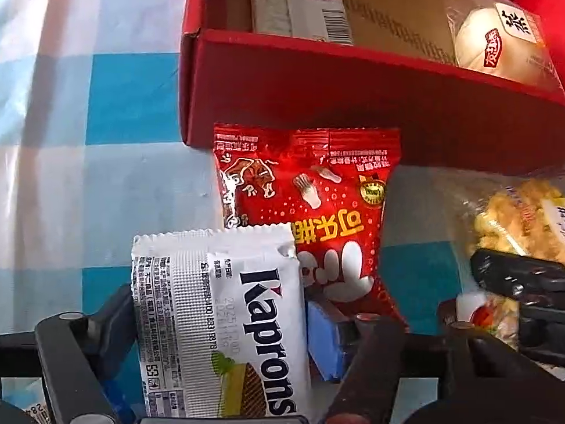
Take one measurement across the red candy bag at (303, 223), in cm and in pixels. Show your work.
Actual span ≈ 5.9 cm
Edge pixels: (224, 221), (382, 225)
Span in pixels = √((382 - 224)² + (225 - 221)²) = 158 px
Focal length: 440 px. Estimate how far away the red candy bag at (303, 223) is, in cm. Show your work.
Distance from the camera = focal length · actual span / span in pixels = 440 · 5.9 / 158 = 16.4 cm
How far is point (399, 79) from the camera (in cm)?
14.2
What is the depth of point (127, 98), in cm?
19.5
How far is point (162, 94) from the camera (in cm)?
19.8
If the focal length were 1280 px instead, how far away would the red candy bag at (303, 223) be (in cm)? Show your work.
Distance from the camera = focal length · actual span / span in pixels = 1280 · 5.9 / 158 = 47.8 cm
